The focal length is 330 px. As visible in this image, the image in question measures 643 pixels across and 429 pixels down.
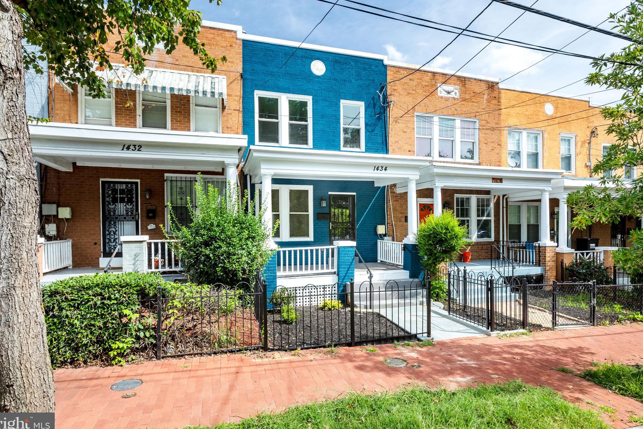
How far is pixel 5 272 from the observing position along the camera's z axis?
2.28 m

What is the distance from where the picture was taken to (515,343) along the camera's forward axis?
6.72 metres

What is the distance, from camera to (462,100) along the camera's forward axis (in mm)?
13660

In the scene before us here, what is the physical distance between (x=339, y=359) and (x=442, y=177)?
25.8 feet

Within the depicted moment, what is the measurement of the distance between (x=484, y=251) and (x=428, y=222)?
6049 mm

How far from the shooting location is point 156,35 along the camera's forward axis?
5950 mm

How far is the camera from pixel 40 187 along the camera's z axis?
9.43 metres

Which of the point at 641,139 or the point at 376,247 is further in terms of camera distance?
the point at 376,247

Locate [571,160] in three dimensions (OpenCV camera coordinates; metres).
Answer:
(11.72, -2.52, 15.54)

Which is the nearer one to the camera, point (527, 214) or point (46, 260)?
point (46, 260)

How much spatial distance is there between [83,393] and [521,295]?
9950 mm

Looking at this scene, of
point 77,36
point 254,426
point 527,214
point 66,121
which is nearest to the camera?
point 254,426

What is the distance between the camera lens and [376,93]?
12.4 meters

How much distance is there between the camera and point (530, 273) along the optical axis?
40.1ft

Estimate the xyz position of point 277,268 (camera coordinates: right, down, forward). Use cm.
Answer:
(-125, 153, 935)

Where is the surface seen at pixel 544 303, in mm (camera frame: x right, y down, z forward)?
(6536, 2595, 9753)

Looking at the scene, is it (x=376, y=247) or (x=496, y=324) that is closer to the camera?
(x=496, y=324)

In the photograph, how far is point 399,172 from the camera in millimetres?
10685

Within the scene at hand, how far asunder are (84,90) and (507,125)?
15599 millimetres

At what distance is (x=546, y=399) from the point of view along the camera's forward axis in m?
4.09

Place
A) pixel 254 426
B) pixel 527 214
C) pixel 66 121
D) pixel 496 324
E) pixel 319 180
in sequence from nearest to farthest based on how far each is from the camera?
pixel 254 426 → pixel 496 324 → pixel 66 121 → pixel 319 180 → pixel 527 214

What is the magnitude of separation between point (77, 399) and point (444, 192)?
43.6 ft

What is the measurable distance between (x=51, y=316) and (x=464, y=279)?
27.6 ft
